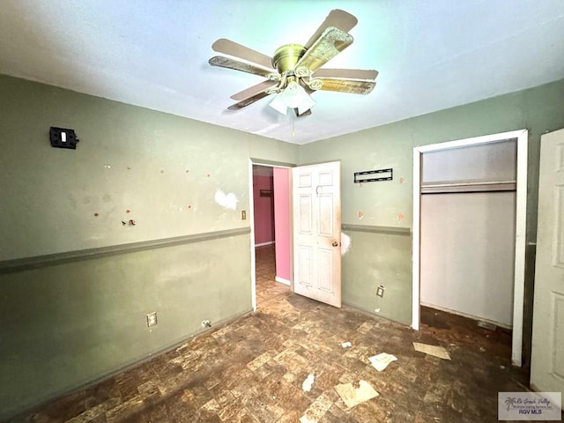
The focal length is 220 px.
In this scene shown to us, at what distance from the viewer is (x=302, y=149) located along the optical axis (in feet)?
11.4

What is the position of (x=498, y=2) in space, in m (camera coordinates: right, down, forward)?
(0.97, -0.93, 0.97)

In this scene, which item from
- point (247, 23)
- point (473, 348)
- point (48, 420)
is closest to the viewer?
point (247, 23)

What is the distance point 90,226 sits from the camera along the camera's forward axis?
178cm

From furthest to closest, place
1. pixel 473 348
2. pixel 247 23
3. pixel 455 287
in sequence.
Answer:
pixel 455 287 > pixel 473 348 > pixel 247 23

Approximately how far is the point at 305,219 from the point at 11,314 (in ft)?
9.52

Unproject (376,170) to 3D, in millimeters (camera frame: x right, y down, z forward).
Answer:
(1159, -501, 2660)

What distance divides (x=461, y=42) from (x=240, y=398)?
9.00 feet

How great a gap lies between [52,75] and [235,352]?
8.72 ft

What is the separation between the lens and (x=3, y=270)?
4.81 feet

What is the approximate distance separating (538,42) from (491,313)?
268 centimetres

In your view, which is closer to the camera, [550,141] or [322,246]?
[550,141]

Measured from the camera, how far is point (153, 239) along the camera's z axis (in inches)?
83.0

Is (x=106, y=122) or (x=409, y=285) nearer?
(x=106, y=122)

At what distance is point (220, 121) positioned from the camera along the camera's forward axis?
2.41 metres

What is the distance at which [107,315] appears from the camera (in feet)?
6.10

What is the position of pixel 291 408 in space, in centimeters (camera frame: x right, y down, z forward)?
(7, 141, 155)

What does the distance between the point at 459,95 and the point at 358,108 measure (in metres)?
0.83

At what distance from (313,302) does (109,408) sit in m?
2.34

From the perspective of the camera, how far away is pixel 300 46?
3.84 feet

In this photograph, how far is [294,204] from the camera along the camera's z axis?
340 cm

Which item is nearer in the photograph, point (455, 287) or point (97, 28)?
point (97, 28)

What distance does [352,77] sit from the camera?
123 centimetres
